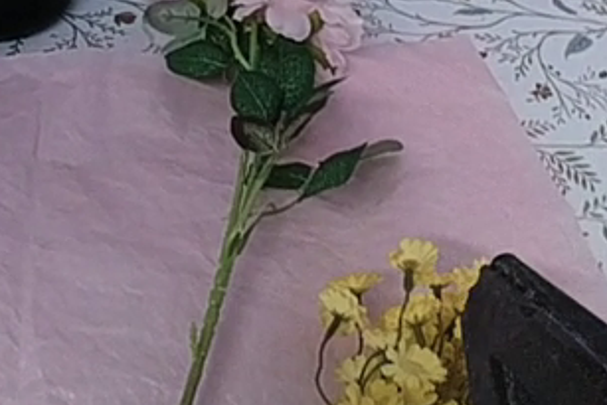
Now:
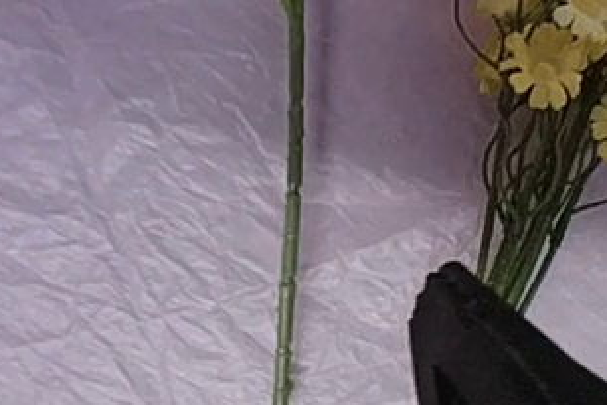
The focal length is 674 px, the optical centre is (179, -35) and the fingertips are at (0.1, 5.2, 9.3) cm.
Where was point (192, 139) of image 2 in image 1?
out of view
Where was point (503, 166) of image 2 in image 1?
out of view
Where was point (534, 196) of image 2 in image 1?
out of view
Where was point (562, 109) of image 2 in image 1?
out of view
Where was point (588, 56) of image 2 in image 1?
[405, 401]
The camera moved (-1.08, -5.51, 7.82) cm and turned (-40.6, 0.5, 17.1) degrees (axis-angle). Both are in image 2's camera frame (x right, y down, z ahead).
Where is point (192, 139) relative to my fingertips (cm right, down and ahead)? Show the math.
Same point in image 1: out of view, so can't triangulate
Depth by eye ≈ 20.6 cm
Right of the camera = (x - centre x) × depth / focal length = (192 - 179) × 20.6 / 674 = 0.4 cm
Down from the camera = (y - centre y) × depth / focal length = (139 - (-35)) × 20.6 / 674 = 5.3 cm
Offset = (right, down, depth) - fingertips = (0.4, 5.3, 20.6) - (0.1, 5.2, 9.3) = (0.3, 0.1, 11.3) cm
Between the fingers? no
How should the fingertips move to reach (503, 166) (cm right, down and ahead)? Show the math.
Same point in image 1: out of view, so can't triangulate
Depth by eye ≈ 17.3 cm
Right of the camera ≈ 9.3 cm
Down from the camera ≈ 5.8 cm
Offset = (right, down, depth) - fingertips = (9.3, 5.8, 17.3) - (0.1, 5.2, 9.3) = (9.2, 0.6, 8.0) cm
Between the fingers? no
